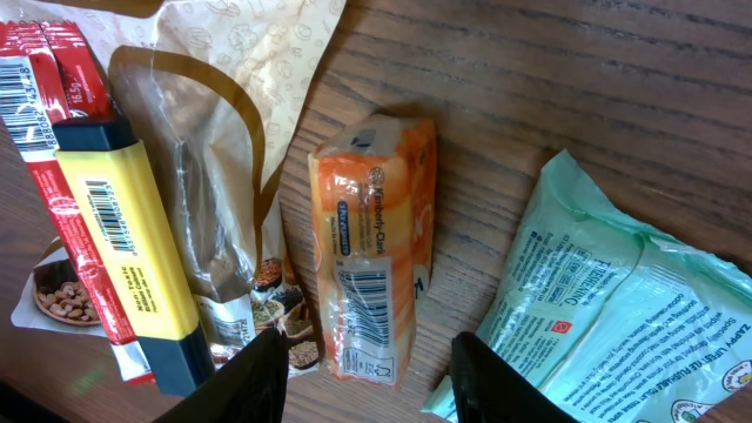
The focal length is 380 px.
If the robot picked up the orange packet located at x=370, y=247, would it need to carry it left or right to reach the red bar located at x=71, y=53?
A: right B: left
B
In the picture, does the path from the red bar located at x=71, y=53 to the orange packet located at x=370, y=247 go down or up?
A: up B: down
B
